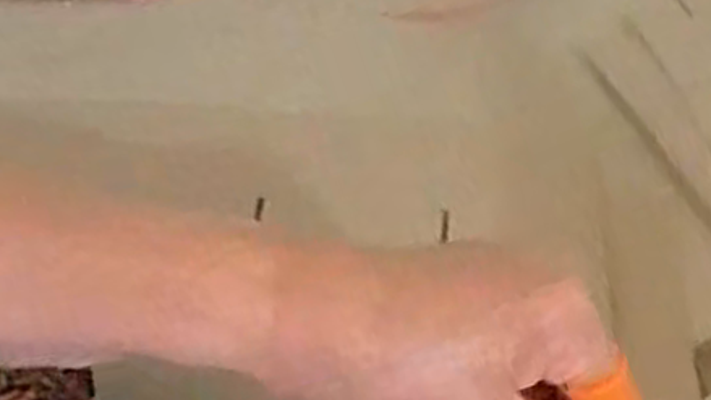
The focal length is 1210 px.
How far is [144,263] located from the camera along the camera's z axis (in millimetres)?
327

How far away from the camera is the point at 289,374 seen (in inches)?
12.86

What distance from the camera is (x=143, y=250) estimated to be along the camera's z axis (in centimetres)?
32.9

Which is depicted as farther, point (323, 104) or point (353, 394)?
point (323, 104)

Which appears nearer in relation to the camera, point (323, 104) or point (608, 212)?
point (608, 212)

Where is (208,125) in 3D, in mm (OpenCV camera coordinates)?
(-86, -44, 723)

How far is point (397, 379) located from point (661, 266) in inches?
13.49

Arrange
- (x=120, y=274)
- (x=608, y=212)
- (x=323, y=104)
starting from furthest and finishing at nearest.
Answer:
(x=323, y=104)
(x=608, y=212)
(x=120, y=274)

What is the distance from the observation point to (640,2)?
2.525ft

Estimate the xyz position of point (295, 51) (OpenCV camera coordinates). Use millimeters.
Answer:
(-37, -92, 754)

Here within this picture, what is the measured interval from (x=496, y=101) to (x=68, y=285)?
17.35 inches

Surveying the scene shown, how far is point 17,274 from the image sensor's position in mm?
327

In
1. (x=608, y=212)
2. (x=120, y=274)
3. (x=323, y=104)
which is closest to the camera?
(x=120, y=274)

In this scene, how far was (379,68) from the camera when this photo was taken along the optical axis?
2.423 feet

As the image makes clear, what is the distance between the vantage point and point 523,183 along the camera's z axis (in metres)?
0.688

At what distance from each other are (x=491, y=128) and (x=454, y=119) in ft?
0.076

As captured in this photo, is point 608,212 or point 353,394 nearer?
point 353,394

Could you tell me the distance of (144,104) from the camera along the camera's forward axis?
2.395ft

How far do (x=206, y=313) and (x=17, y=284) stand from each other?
0.051 meters

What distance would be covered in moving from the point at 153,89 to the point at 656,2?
323 mm

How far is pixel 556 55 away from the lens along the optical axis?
0.747 m

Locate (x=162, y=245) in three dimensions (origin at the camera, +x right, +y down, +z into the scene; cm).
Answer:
(-5.1, 1.2, 33.0)

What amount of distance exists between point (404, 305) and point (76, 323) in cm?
8.7
